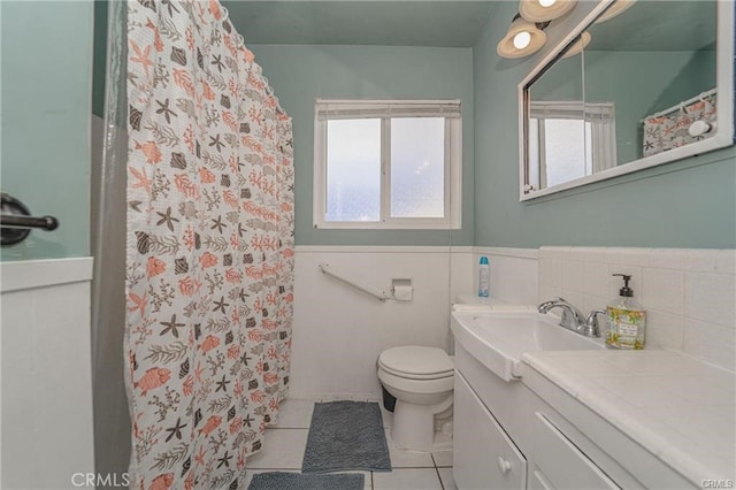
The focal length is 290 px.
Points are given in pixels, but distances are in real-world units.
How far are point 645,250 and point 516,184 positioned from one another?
2.32 feet

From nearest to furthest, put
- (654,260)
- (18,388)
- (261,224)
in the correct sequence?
(18,388) → (654,260) → (261,224)

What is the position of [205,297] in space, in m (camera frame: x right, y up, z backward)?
(-0.53, -0.17, -0.94)

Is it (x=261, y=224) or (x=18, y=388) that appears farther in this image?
(x=261, y=224)

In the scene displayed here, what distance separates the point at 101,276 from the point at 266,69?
1748mm

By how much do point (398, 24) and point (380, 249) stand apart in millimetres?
1357

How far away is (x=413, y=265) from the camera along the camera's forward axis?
74.2 inches

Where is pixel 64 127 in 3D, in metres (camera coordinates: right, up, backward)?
(-0.61, 0.24, -0.58)

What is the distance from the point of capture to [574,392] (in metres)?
0.47

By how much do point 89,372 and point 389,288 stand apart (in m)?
1.47

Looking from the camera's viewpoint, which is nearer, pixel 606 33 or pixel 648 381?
pixel 648 381

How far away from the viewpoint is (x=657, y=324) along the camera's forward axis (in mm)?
706

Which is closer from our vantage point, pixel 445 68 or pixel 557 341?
pixel 557 341

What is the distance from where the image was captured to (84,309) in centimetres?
59

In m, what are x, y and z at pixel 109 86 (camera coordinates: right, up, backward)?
(-0.61, 0.37, -0.67)

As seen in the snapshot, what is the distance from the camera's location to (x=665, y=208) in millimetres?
707

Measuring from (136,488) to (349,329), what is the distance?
1.26m

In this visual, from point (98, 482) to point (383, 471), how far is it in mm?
1031

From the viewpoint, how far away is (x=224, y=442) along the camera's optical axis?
1072mm

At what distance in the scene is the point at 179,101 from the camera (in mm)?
784

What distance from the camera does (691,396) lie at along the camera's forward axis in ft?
1.52

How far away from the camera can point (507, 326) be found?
40.4 inches

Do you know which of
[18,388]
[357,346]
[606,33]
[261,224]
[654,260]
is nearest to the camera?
[18,388]
